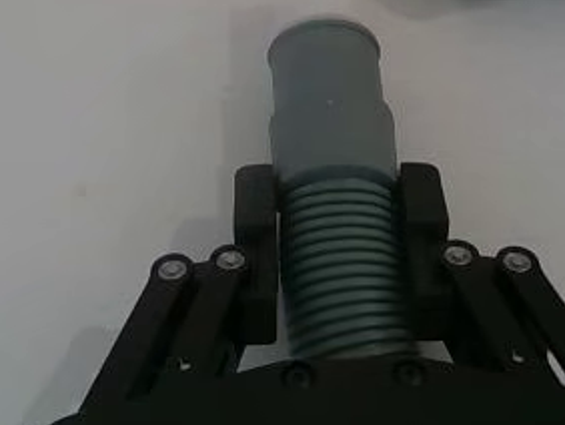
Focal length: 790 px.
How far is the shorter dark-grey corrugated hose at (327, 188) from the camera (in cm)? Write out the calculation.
Actual size ≈ 2.2 cm
Edges: (279, 193), (395, 182)
Apparent size = √((395 - 279)² + (193 - 182)²) = 117 px
Distance from the camera = focal length × actual size / apparent size = 790 × 2.2 / 117 = 14.9 cm
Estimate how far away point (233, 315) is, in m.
0.130
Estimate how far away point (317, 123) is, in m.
0.153
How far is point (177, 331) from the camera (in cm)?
12.8
